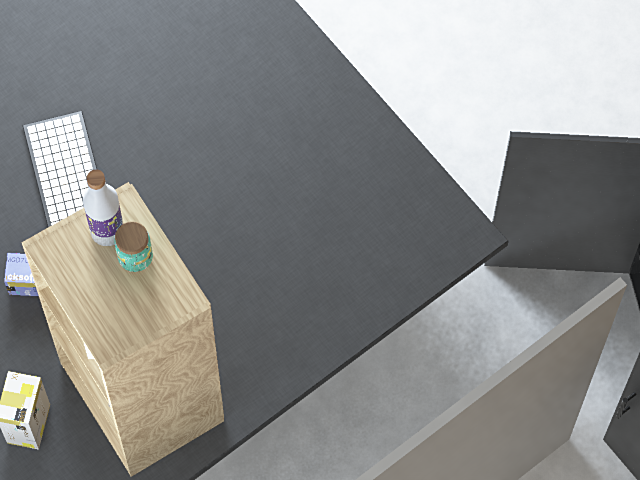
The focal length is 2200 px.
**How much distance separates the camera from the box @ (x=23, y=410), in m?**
4.2 m

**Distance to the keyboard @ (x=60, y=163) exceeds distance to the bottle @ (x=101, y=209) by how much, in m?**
0.9 m

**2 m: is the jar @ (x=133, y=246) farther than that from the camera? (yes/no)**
yes

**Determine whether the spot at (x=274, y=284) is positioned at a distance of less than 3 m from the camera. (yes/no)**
no

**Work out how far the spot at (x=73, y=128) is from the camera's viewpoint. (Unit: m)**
4.6 m

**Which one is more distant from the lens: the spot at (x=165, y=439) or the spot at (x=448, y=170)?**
the spot at (x=448, y=170)

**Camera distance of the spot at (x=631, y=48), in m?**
5.5 m

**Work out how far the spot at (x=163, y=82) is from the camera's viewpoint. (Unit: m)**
4.7 m

